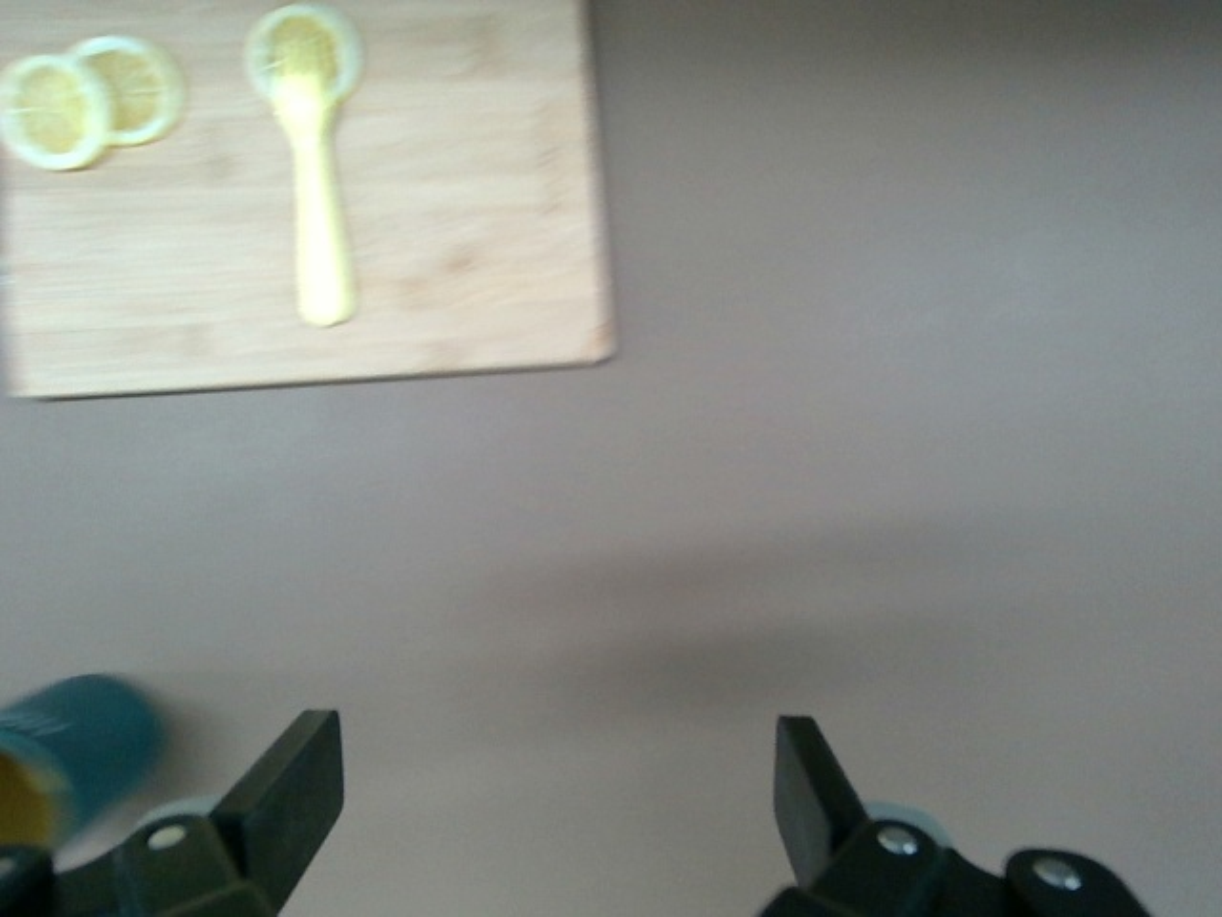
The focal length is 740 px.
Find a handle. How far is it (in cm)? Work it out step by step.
Location: (325, 258)
Endpoints: (320, 132), (327, 325)
Span in pixels = √((327 - 320)² + (325 - 132)²) = 193 px
True span ≈ 11.1 cm
Distance from the camera = focal length · true span / span in pixels = 740 · 11.1 / 193 = 42.6 cm
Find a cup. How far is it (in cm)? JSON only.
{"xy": [83, 740], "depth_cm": 38.4}
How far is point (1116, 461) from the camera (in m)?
0.504
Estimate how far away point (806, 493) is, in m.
0.477
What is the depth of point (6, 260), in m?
0.412
